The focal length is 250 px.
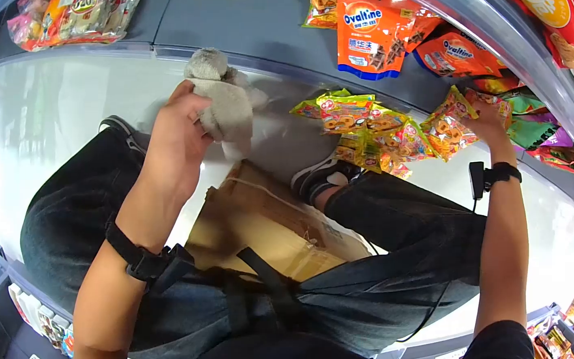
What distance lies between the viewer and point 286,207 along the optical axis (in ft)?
1.893

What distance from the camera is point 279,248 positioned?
459 mm

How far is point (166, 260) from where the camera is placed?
25.4 cm

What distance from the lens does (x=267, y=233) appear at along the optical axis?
0.450 meters

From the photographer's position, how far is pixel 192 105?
245mm

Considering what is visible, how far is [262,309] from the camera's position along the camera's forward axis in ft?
1.239

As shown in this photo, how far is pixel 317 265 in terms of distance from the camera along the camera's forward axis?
47.4 cm

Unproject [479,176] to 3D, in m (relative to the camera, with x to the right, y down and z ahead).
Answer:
(0.343, -0.009, 0.350)

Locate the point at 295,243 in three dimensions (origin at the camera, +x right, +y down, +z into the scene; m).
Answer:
(0.015, 0.121, 0.460)

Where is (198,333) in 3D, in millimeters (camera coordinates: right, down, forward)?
(-147, 233, 316)

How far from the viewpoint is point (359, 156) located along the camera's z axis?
626 mm

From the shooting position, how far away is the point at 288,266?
18.62 inches
